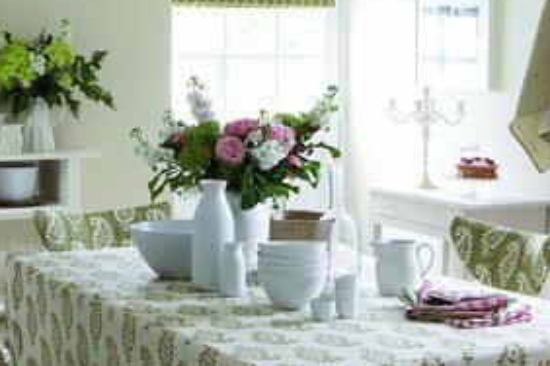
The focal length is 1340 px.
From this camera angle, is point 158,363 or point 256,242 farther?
point 256,242

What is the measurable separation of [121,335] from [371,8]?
13.1 feet

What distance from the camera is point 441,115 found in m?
6.15

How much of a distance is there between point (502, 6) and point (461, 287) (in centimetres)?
274

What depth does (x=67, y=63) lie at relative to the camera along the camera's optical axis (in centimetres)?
552

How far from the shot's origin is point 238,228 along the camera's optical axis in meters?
3.38

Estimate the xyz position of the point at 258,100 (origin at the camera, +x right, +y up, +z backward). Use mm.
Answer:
(-82, 412, -6707)

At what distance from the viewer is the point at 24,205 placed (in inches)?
215

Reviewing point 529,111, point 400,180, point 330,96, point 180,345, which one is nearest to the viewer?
point 180,345

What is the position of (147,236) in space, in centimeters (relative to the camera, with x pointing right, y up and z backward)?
(-32, -13, -338)

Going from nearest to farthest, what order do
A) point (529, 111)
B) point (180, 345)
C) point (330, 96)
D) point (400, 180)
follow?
point (180, 345) < point (330, 96) < point (529, 111) < point (400, 180)

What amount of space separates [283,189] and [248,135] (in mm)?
172

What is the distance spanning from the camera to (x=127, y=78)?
597 centimetres

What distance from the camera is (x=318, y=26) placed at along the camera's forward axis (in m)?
6.85

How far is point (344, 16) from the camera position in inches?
270

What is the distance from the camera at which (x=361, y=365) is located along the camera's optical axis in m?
2.51

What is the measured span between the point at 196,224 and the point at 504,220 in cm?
241

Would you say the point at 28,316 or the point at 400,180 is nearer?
the point at 28,316

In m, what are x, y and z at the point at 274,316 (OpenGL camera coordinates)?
(0.00, -0.29, -2.96)

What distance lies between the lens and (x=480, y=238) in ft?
12.3

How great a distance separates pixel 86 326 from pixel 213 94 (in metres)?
3.44

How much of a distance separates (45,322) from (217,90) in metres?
3.18

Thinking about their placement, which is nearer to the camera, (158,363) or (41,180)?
(158,363)
